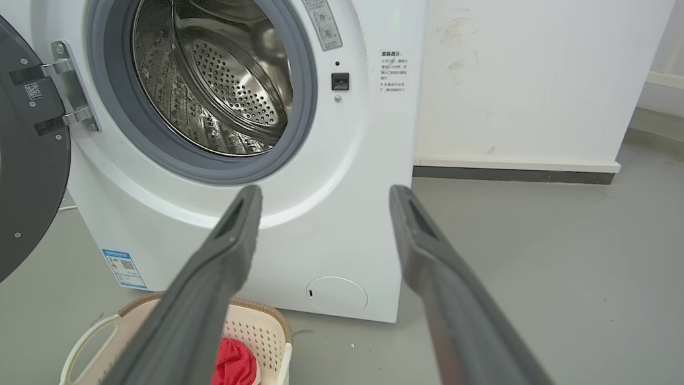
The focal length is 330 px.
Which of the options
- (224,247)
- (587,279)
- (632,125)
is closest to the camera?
(224,247)

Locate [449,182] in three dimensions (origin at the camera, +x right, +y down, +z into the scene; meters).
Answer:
(0.348, -0.033, 1.099)

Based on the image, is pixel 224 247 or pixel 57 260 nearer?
pixel 224 247

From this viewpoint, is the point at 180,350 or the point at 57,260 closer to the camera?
the point at 180,350

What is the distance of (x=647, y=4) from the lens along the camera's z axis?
2.621 ft

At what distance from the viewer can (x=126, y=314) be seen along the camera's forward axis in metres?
0.519

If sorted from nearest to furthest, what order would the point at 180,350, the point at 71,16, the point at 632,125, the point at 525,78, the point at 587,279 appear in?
the point at 180,350 → the point at 71,16 → the point at 587,279 → the point at 525,78 → the point at 632,125

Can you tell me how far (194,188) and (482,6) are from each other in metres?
0.831

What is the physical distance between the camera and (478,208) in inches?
38.74

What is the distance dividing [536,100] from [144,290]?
3.778ft

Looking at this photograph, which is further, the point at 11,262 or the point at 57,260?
the point at 57,260

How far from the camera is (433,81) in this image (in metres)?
0.950

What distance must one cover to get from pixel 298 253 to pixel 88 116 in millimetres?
409

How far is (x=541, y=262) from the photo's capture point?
0.808m

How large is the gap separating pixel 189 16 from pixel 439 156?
2.692 feet

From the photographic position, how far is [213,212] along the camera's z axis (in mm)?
562

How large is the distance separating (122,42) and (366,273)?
0.539 meters

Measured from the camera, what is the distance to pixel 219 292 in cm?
7.6

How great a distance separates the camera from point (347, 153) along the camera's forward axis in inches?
18.31

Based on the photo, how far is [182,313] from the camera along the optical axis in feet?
0.218

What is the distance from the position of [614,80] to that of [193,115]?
3.715 ft

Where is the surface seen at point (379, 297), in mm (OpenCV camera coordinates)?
(65, 190, 609)

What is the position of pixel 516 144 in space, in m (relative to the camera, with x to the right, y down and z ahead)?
(0.531, -0.148, 1.025)
